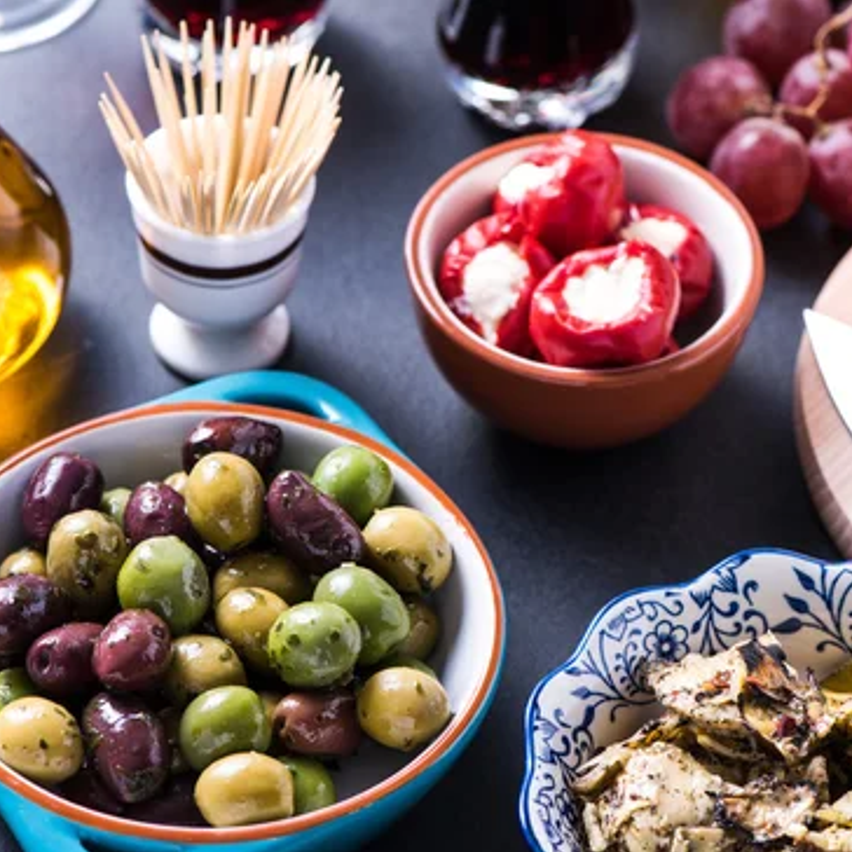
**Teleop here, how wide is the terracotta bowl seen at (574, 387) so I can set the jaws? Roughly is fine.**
10cm

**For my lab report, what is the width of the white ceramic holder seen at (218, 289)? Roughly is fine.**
5cm

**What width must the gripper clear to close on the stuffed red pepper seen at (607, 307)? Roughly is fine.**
4cm

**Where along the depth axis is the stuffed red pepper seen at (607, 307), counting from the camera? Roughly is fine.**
70cm

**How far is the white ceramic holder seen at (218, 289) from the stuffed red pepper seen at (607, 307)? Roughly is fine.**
11cm

